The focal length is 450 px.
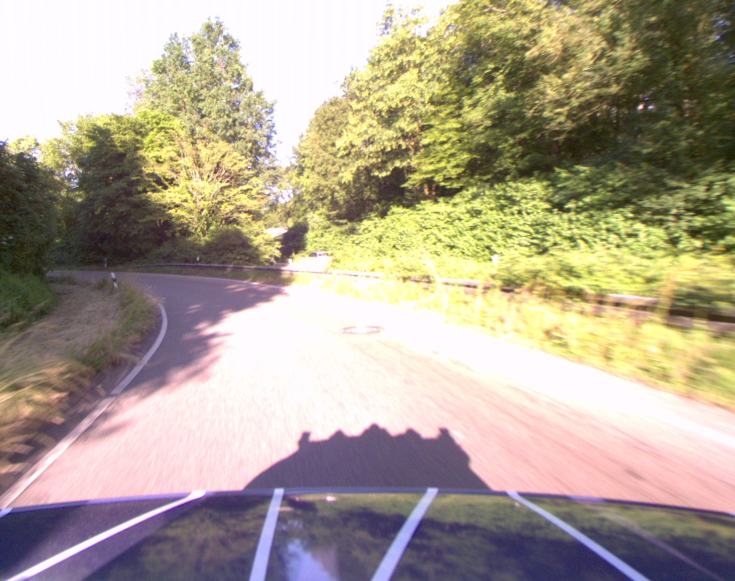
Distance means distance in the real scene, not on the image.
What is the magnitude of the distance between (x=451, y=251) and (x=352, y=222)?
62.9ft

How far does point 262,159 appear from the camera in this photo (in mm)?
44171

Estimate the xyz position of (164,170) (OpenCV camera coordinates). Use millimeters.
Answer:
(-16786, -9828, 34220)

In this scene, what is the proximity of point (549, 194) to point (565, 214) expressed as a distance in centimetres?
140

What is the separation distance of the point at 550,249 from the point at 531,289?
17.8 metres

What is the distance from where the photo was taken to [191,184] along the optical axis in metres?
33.9

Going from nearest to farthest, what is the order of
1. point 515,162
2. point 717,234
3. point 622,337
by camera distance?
point 622,337
point 717,234
point 515,162

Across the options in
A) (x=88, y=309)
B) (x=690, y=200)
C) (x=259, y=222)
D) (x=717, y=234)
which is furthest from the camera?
(x=259, y=222)

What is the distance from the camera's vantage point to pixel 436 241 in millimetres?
33472

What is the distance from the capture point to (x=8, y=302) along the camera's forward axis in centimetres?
1021

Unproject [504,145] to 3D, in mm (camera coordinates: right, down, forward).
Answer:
(10151, -11420, 37558)

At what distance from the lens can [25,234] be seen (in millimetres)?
15966

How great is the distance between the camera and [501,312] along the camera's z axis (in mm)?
8907

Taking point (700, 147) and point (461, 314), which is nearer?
point (461, 314)

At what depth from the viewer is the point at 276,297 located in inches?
642

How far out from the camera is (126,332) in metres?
8.05

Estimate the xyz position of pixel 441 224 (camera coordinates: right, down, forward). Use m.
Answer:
(4.84, -4.75, 33.79)

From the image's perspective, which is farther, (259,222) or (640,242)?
(259,222)

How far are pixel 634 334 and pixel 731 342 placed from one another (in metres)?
0.94

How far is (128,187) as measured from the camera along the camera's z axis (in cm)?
3625

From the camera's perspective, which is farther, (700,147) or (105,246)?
(105,246)

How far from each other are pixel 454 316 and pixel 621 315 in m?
3.30

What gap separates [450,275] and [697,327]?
464 centimetres
